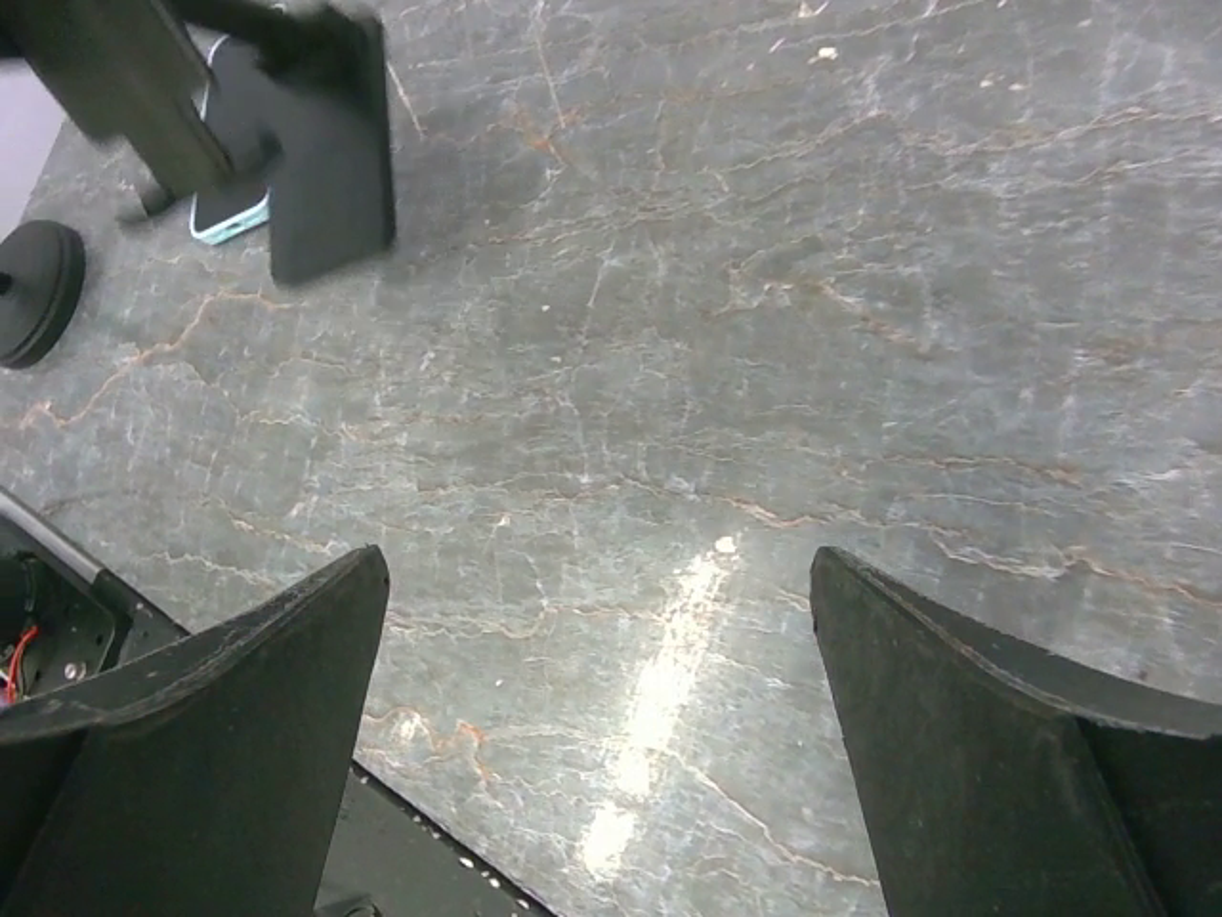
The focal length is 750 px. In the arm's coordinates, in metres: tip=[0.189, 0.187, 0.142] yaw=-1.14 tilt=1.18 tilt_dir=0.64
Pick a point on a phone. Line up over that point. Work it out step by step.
Phone: pixel (226, 211)
Going straight down, the gripper lands at: (769, 606)
Gap right in the image ≈ -0.305 m
Gap up in the image ≈ 0.241 m
Image right, in the arm's axes = (cos(yaw), sin(yaw)) = (cos(-1.14), sin(-1.14)) = (0.418, -0.909)
Image up, in the arm's axes = (-sin(yaw), cos(yaw)) = (0.909, 0.418)
Move = gap right × image right + gap up × image up = -0.305 × (0.418, -0.909) + 0.241 × (0.909, 0.418) = (0.092, 0.378) m
New position = tip + move = (0.189, 0.187) + (0.092, 0.378) = (0.281, 0.565) m
Distance to move = √(0.092² + 0.378²) = 0.389 m
Lined up already (within 0.02 m)? 0.389 ≥ 0.02, so no
